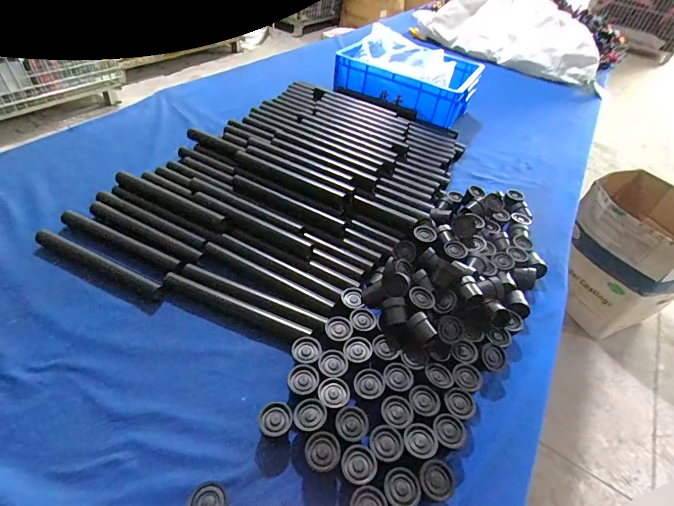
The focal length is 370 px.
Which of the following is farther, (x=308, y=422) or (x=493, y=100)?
(x=493, y=100)

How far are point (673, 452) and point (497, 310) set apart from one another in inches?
45.22

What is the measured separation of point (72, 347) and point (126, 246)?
154mm

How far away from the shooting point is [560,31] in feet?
3.793

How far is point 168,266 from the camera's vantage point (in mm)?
522

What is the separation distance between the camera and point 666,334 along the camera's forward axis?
1401mm

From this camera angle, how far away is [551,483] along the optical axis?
3.278 feet

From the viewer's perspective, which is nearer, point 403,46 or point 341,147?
point 341,147

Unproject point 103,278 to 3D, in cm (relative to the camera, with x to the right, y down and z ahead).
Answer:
(-32.4, 3.5, 51.2)

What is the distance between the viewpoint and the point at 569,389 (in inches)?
47.44

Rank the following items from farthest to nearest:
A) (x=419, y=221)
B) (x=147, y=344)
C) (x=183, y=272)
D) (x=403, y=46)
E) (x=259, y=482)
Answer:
(x=403, y=46), (x=419, y=221), (x=183, y=272), (x=147, y=344), (x=259, y=482)

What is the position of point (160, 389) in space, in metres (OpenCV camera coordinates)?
(-0.204, 0.157, 0.427)

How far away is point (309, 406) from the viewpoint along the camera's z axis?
1.316 ft

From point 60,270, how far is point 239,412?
33.3cm

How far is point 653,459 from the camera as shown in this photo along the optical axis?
1103 mm

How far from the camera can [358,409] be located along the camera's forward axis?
0.405m

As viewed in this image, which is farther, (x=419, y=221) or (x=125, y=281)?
(x=419, y=221)

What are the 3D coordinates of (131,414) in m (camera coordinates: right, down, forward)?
(-0.225, 0.177, 0.406)

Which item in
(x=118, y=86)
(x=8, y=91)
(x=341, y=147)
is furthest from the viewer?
(x=118, y=86)

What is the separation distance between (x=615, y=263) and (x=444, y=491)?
1175 millimetres

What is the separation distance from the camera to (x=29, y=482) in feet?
1.138

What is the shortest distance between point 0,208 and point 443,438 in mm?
722

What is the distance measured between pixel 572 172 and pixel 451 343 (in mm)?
600
